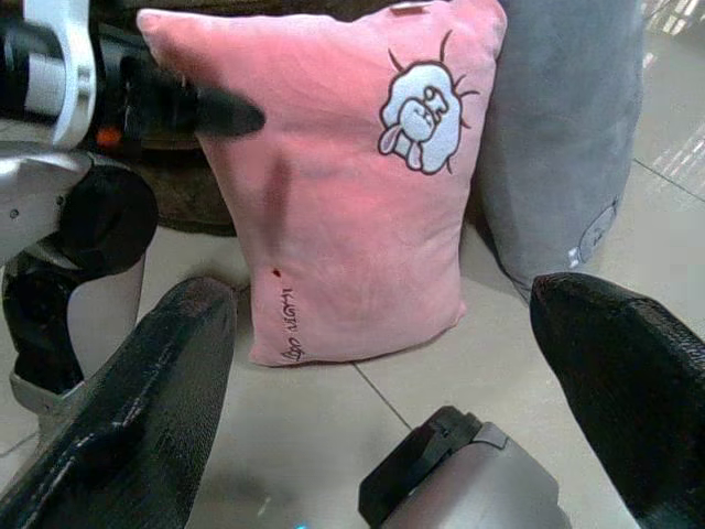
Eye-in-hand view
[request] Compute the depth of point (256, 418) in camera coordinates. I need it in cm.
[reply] 53.9 cm
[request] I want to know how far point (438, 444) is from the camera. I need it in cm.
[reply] 25.6 cm
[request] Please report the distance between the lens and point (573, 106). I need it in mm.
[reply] 416 mm
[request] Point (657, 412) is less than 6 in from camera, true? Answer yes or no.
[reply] yes
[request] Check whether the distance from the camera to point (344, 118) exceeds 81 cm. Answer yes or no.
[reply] no
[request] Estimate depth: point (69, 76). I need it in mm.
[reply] 223 mm
